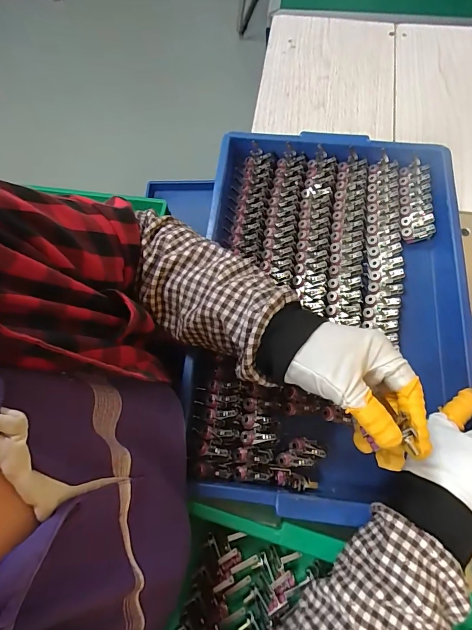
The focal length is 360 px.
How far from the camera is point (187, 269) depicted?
332 mm

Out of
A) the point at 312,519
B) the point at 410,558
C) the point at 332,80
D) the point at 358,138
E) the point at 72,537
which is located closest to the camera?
the point at 72,537

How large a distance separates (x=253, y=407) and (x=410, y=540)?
0.550 ft

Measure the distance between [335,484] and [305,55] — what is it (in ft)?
2.037

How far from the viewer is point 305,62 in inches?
21.68

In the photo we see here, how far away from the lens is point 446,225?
418 millimetres

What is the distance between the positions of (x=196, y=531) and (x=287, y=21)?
2.453 feet

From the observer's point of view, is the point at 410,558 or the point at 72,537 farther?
the point at 410,558

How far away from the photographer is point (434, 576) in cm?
25.9

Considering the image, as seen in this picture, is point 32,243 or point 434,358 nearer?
point 32,243

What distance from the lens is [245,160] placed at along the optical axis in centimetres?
46.7

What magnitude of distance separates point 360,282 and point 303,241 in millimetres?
82

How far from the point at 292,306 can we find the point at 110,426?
157mm

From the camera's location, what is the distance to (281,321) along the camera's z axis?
0.276 meters

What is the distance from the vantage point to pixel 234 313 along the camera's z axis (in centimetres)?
29.6

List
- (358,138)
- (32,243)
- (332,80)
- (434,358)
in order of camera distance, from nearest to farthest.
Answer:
(32,243) < (434,358) < (358,138) < (332,80)

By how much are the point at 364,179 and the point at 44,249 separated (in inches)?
15.22

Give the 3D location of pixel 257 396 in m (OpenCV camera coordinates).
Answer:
(0.023, 0.083, 0.376)

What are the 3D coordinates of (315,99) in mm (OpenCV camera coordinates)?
(121, -326, 519)

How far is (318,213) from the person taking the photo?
1.434 feet

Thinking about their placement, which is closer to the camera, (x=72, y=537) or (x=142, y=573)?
(x=72, y=537)

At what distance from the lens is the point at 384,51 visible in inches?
21.71

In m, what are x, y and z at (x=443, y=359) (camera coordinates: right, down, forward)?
(0.228, 0.048, 0.394)
